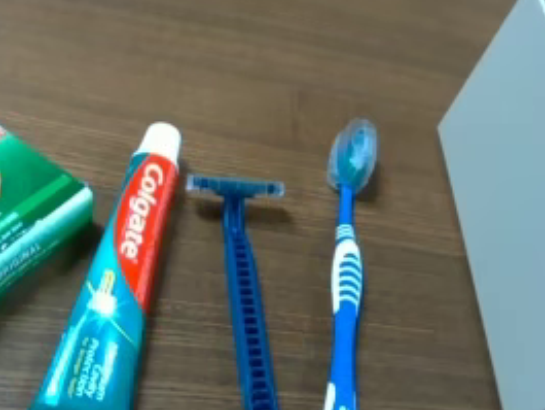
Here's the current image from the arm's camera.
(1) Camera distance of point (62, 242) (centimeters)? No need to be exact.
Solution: About 26 cm
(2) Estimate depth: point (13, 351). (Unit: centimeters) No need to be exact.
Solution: About 23 cm
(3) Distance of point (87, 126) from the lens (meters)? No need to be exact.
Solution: About 0.32 m
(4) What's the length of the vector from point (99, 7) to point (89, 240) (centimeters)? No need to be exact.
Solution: About 17 cm
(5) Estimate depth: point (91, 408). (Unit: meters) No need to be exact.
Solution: About 0.22 m
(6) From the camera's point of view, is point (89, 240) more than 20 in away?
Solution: Nope
